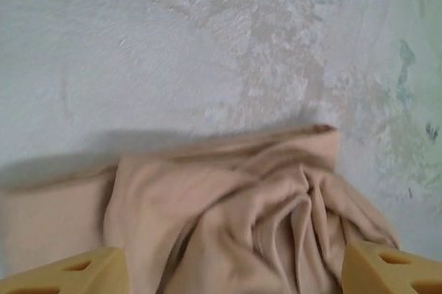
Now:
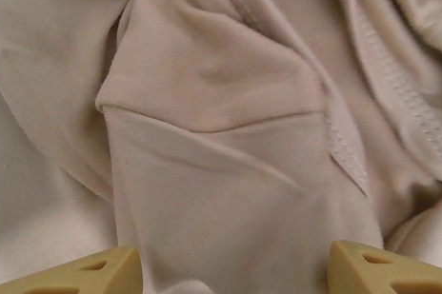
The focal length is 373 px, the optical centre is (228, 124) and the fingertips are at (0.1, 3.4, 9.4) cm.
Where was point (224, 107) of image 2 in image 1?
out of view
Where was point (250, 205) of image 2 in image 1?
out of view
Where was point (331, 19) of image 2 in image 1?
[288, 247]
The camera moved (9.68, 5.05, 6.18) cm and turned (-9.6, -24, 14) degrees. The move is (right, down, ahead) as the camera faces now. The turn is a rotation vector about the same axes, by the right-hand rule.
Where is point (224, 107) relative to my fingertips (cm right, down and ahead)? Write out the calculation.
Match in image 1: out of view, so can't triangulate
Depth ≈ 10.1 cm
Right of the camera = (x - centre x) × depth / focal length = (224 - 228) × 10.1 / 373 = -0.1 cm
Down from the camera = (y - centre y) × depth / focal length = (107 - 124) × 10.1 / 373 = -0.5 cm
Offset = (right, down, depth) - fingertips = (-0.1, -0.5, 10.1) - (0.1, 3.4, 9.4) = (-0.2, -3.9, 0.7) cm
Would closing now pinch that exact spot? no
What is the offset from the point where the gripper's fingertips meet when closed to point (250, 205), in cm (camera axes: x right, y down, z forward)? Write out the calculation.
Match in image 1: out of view, so can't triangulate
Depth ≈ 9.7 cm
Right of the camera = (x - centre x) × depth / focal length = (250 - 228) × 9.7 / 373 = 0.6 cm
Down from the camera = (y - centre y) × depth / focal length = (205 - 124) × 9.7 / 373 = 2.1 cm
Offset = (right, down, depth) - fingertips = (0.6, 2.1, 9.7) - (0.1, 3.4, 9.4) = (0.5, -1.3, 0.3) cm
Would closing now pinch that exact spot? maybe
